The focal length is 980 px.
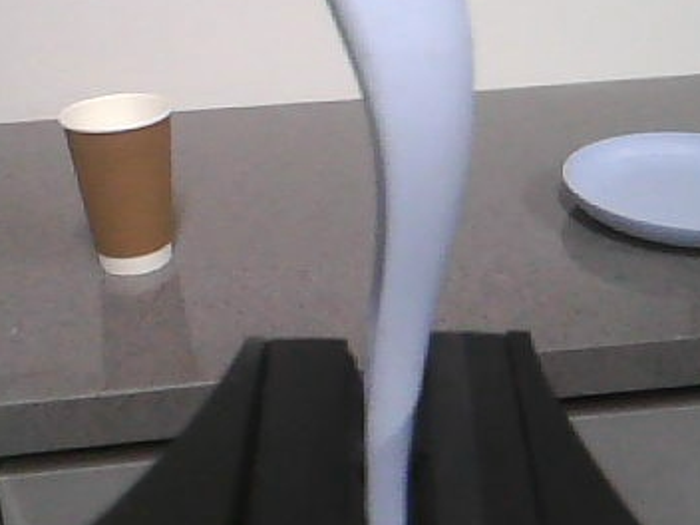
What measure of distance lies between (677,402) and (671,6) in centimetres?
64.7

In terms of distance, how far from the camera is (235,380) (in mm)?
112

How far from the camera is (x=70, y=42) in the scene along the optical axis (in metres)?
1.157

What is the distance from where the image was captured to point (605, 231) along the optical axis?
0.839 meters

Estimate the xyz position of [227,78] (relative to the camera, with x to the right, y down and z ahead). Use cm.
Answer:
(-15.0, -22.3, 118.9)

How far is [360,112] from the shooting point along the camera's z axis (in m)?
1.153

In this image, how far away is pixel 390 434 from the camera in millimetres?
106

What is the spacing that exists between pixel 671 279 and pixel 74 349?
0.447 meters

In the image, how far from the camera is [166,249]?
0.823 metres

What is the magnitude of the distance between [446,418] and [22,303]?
72.6cm

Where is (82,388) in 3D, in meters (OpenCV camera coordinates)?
(-0.177, 0.083, 0.674)

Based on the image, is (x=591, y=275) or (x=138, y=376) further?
(x=591, y=275)

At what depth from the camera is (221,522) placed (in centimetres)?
8.5

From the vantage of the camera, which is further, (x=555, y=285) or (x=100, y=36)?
(x=100, y=36)

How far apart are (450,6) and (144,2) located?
1104 millimetres

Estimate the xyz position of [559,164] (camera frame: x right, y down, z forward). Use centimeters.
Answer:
(21.0, -9.8, 98.0)

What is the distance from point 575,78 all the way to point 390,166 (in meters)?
1.171

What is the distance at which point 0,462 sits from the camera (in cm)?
69.3

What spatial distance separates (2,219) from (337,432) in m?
0.880

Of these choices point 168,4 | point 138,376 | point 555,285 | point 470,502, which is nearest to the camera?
point 470,502

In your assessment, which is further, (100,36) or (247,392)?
(100,36)

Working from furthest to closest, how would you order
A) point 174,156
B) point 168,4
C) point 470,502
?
point 168,4
point 174,156
point 470,502

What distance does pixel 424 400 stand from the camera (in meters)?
0.107
